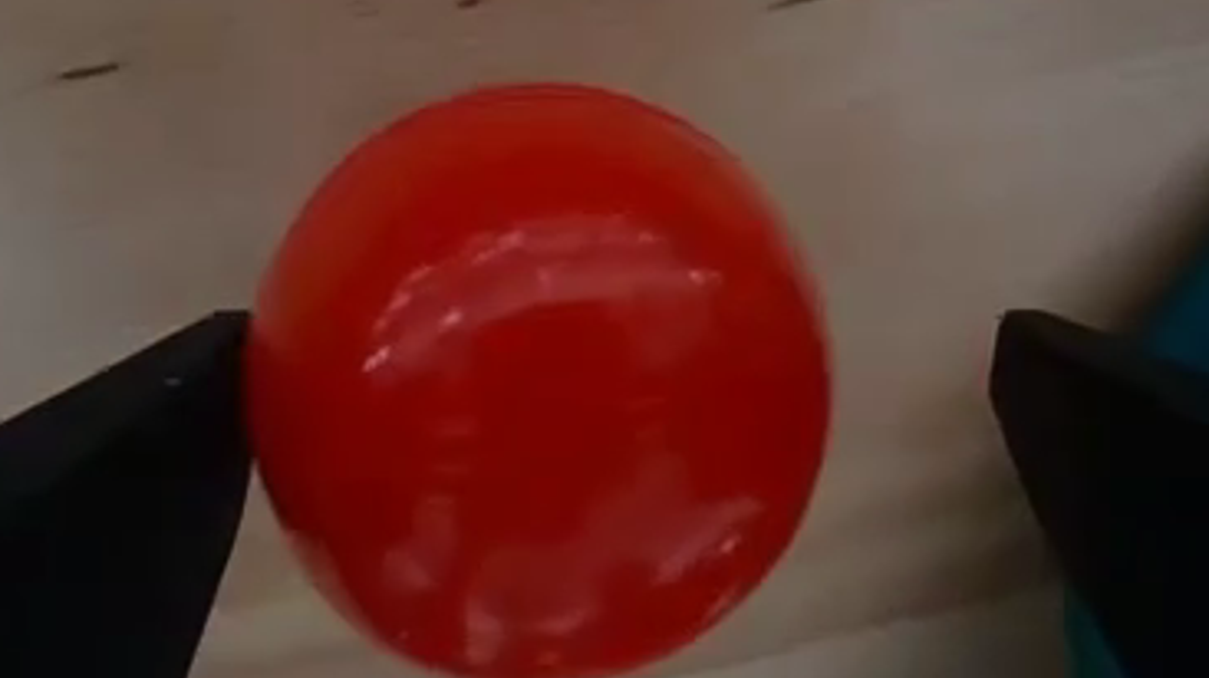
Question: How wide should I open the fingers to get around the red ball? I need it in centimetres. Format: JSON
Answer: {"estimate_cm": 5.0}

Question: How far away from the viewer does the red ball sit? I need it in centimetres. Format: JSON
Answer: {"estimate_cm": 8.7}

